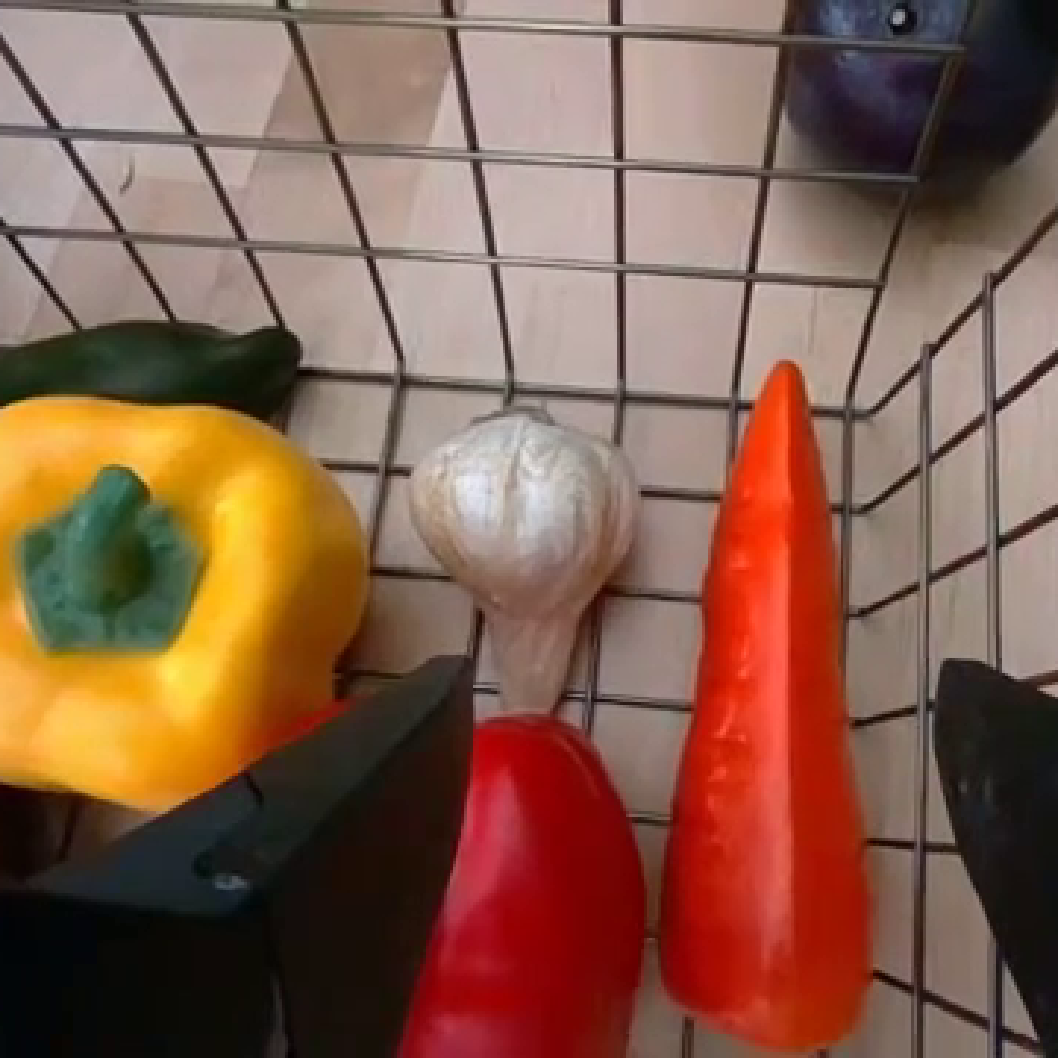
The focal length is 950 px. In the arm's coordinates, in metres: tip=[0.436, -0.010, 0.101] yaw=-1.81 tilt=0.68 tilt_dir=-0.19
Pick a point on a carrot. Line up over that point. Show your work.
Carrot: pixel (768, 733)
Where the gripper would land: (696, 771)
Offset right in the picture ~ 0.013 m
Offset up in the picture ~ 0.006 m
Picture right, in the arm's axes = (cos(yaw), sin(yaw)) = (cos(-1.81), sin(-1.81)) = (-0.237, -0.972)
Picture up, in the arm's axes = (-sin(yaw), cos(yaw)) = (0.972, -0.237)
Move = offset right * picture right + offset up * picture up = 0.013 * (-0.237, -0.972) + 0.006 * (0.972, -0.237) = (0.003, -0.014) m
Target = tip + move = (0.436, -0.010) + (0.003, -0.014) = (0.439, -0.024) m
Distance to move = sqrt(0.003**2 + (-0.014)**2) = 0.014 m
Lined up before moving (within 0.02 m)? 0.014 < 0.02, so yes
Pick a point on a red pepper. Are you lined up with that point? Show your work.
Red pepper: pixel (530, 900)
Where the gripper would land: (696, 771)
Offset right in the picture ~ -0.027 m
Offset up in the picture ~ -0.022 m
Picture right, in the arm's axes = (cos(yaw), sin(yaw)) = (cos(-1.81), sin(-1.81)) = (-0.237, -0.972)
Picture up, in the arm's axes = (-sin(yaw), cos(yaw)) = (0.972, -0.237)
Move = offset right * picture right + offset up * picture up = -0.027 * (-0.237, -0.972) + (-0.022) * (0.972, -0.237) = (-0.015, 0.031) m
Target = tip + move = (0.436, -0.010) + (-0.015, 0.031) = (0.421, 0.021) m
Distance to move = sqrt((-0.015)**2 + 0.031**2) = 0.034 m
Lined up (within 0.02 m)? 0.034 >= 0.02, so no
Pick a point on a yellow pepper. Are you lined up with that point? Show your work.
Yellow pepper: pixel (116, 589)
Where the gripper would land: (696, 771)
Offset right in the picture ~ -0.095 m
Offset up in the picture ~ 0.025 m
Picture right, in the arm's axes = (cos(yaw), sin(yaw)) = (cos(-1.81), sin(-1.81)) = (-0.237, -0.972)
Picture up, in the arm's axes = (-sin(yaw), cos(yaw)) = (0.972, -0.237)
Move = offset right * picture right + offset up * picture up = -0.095 * (-0.237, -0.972) + 0.025 * (0.972, -0.237) = (0.047, 0.086) m
Target = tip + move = (0.436, -0.010) + (0.047, 0.086) = (0.483, 0.076) m
Distance to move = sqrt(0.047**2 + 0.086**2) = 0.098 m
Lined up (within 0.02 m)? 0.098 >= 0.02, so no
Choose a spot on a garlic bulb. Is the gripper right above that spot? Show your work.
Garlic bulb: pixel (521, 506)
Where the gripper would land: (696, 771)
Offset right in the picture ~ -0.034 m
Offset up in the picture ~ 0.050 m
Picture right, in the arm's axes = (cos(yaw), sin(yaw)) = (cos(-1.81), sin(-1.81)) = (-0.237, -0.972)
Picture up, in the arm's axes = (-sin(yaw), cos(yaw)) = (0.972, -0.237)
Move = offset right * picture right + offset up * picture up = -0.034 * (-0.237, -0.972) + 0.050 * (0.972, -0.237) = (0.057, 0.021) m
Target = tip + move = (0.436, -0.010) + (0.057, 0.021) = (0.493, 0.011) m
Distance to move = sqrt(0.057**2 + 0.021**2) = 0.061 m
Lined up (within 0.02 m)? 0.061 >= 0.02, so no
